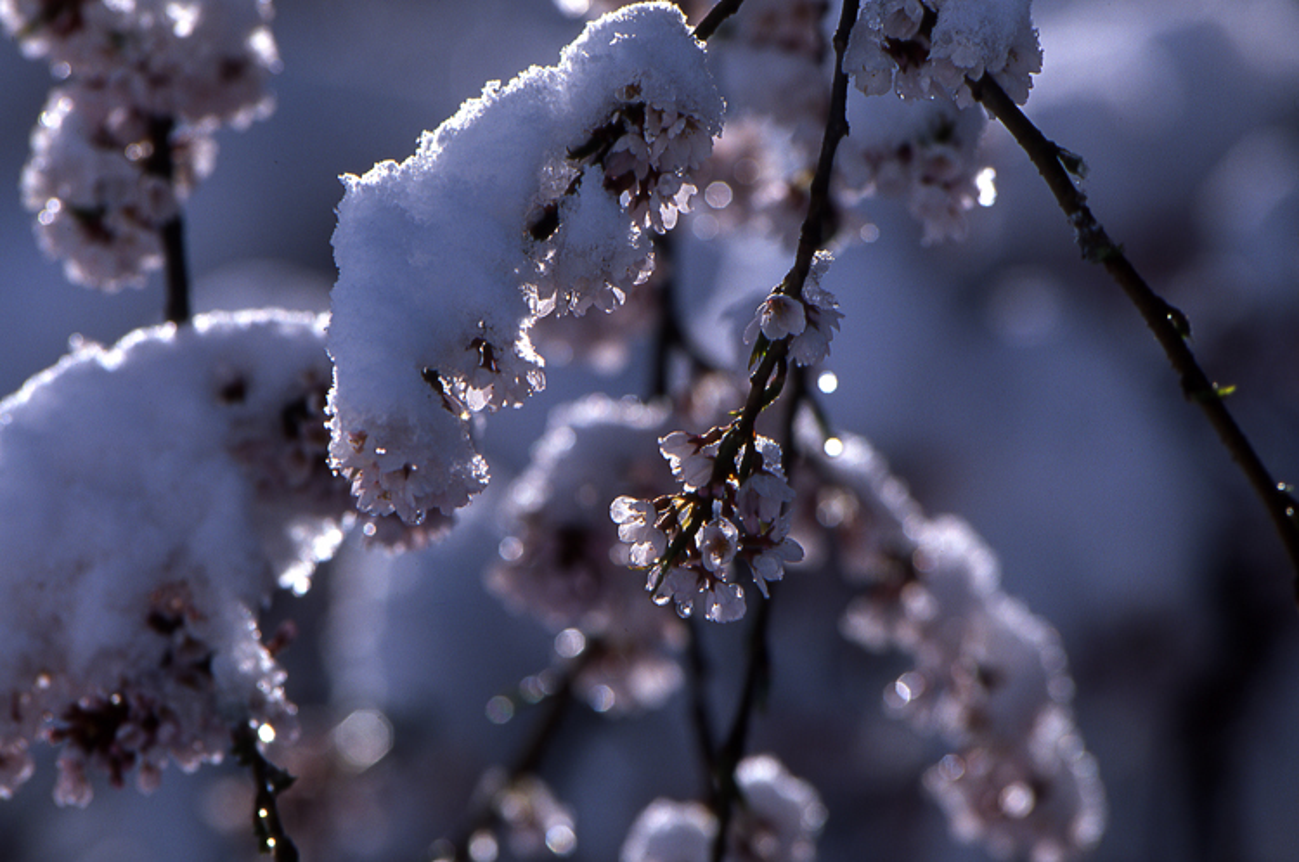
Question: In the real world, how long is the cluster of blossoms at pixel (x=728, y=483)?
Answer: 125 millimetres

Question: What's the distance from my viewpoint to the cluster of blossoms at pixel (x=728, y=483)?
Answer: 436 millimetres

